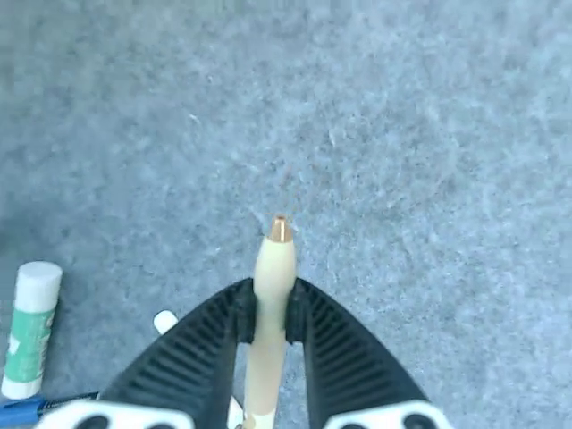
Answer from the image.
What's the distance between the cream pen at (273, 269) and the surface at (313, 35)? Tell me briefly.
The Euclidean distance from the cream pen at (273, 269) to the surface at (313, 35) measures 12.7 cm.
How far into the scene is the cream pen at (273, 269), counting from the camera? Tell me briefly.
In this image, the depth of the cream pen at (273, 269) is roughly 11.9 cm.
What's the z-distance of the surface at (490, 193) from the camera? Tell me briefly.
From the viewpoint of this photo, the surface at (490, 193) is 19.9 cm away.
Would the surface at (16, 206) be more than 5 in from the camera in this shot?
yep
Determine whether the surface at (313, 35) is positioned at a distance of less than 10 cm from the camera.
nope
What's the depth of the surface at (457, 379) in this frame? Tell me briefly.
In this image, the depth of the surface at (457, 379) is roughly 22.2 cm.
